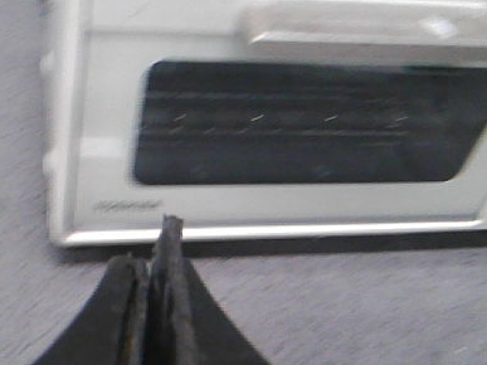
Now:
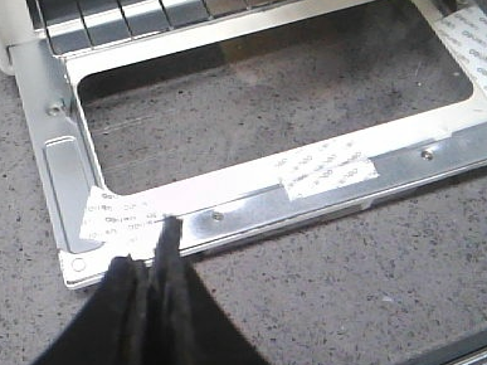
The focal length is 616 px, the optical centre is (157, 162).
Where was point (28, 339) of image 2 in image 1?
out of view
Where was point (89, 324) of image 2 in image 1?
on the gripper
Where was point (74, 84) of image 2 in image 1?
hidden
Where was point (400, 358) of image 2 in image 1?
out of view
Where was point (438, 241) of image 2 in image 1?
out of view
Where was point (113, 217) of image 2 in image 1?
out of view
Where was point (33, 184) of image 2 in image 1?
hidden
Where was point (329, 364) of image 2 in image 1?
out of view
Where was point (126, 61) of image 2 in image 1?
hidden
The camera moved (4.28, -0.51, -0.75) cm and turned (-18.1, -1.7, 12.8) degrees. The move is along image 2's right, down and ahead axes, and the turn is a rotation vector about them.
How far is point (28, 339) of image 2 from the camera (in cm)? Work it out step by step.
In image 1: out of view, so can't triangulate
Estimated depth ≈ 32.2 cm
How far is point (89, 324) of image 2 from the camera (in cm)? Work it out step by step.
In image 1: it moves with the camera, so can't triangulate
Estimated depth ≈ 9.3 cm
